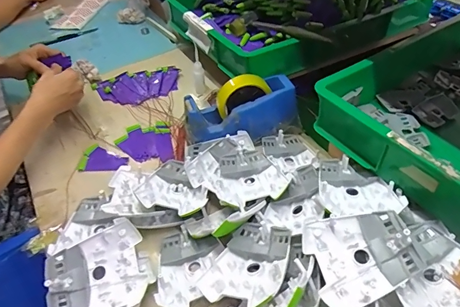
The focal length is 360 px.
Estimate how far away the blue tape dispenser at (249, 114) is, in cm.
62.5
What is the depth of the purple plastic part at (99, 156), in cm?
63.5
